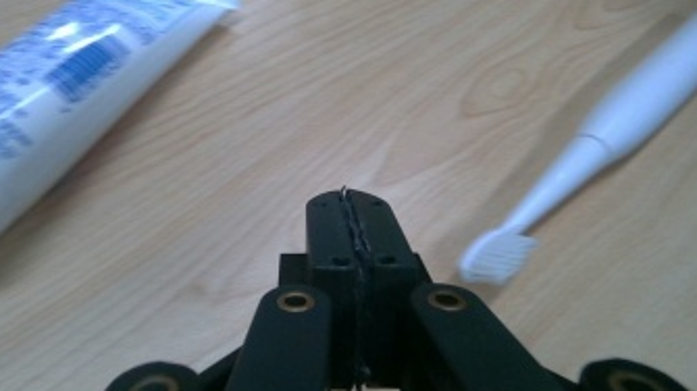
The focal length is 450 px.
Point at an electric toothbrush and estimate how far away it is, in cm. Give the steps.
Position in the image: (606, 129)
Edges: (585, 118), (623, 157)
Apparent size = √((623 - 585)² + (157 - 118)²) = 54 px
Real size ≈ 2.1 cm
Distance from the camera = focal length × real size / apparent size = 450 × 2.1 / 54 = 17.5 cm
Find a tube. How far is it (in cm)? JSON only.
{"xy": [32, 100], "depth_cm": 13.5}
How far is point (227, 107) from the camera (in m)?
0.184
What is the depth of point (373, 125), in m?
0.187
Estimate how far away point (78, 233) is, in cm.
15.2
